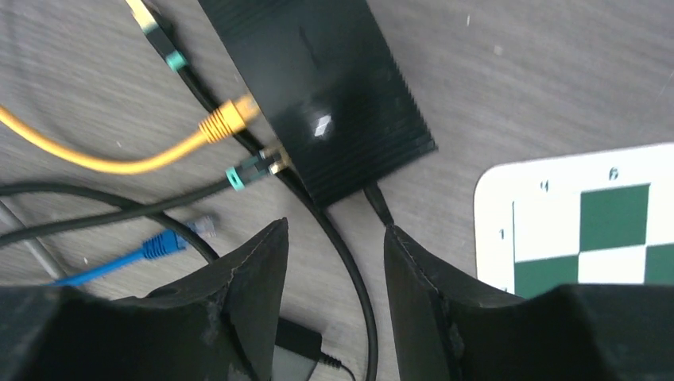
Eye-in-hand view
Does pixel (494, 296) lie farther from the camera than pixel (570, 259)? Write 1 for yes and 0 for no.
0
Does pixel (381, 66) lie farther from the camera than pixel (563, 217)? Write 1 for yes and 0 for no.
0
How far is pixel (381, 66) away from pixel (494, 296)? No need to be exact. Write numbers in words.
twelve centimetres
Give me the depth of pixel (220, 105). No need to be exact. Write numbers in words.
nineteen centimetres
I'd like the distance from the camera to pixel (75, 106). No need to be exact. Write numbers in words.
nineteen centimetres
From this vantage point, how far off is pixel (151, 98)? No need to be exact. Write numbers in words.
nineteen centimetres
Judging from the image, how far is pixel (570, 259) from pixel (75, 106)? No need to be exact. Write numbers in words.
thirty centimetres
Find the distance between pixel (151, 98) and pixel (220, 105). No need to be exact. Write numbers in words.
four centimetres
